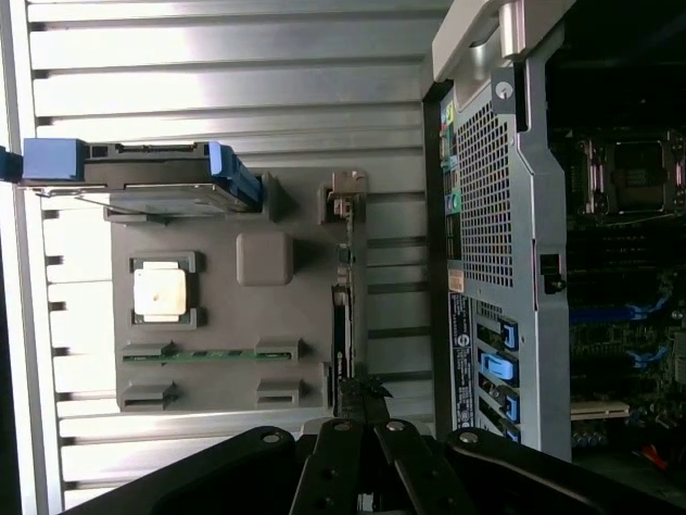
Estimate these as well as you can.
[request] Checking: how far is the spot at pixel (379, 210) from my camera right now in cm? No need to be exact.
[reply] 38 centimetres.
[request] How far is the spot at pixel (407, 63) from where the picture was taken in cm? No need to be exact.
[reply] 37 centimetres.
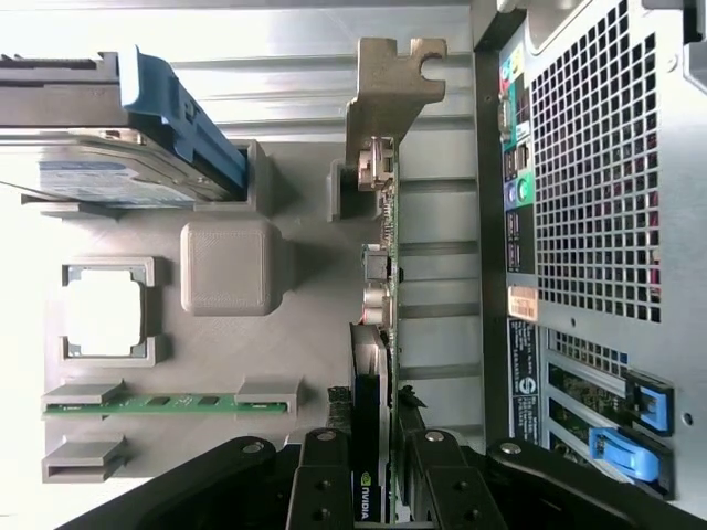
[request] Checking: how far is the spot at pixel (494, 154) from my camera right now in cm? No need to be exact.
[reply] 26 centimetres.
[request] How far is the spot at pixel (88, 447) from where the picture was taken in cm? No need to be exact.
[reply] 26 centimetres.
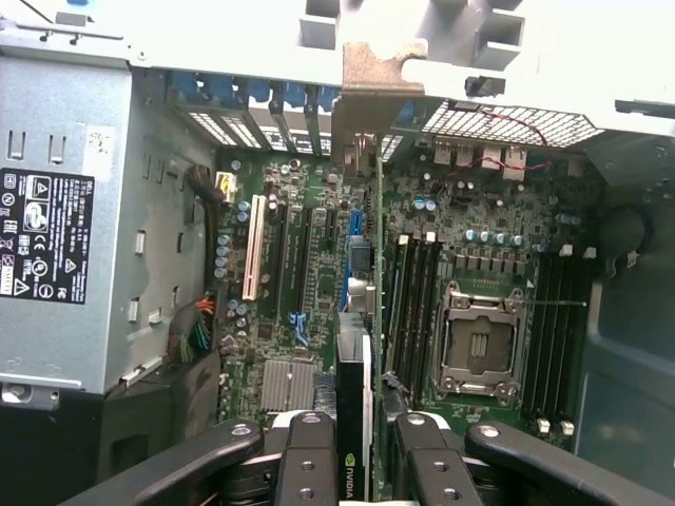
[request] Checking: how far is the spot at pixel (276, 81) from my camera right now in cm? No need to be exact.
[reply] 23 centimetres.
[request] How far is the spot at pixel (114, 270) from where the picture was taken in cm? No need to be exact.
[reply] 21 centimetres.
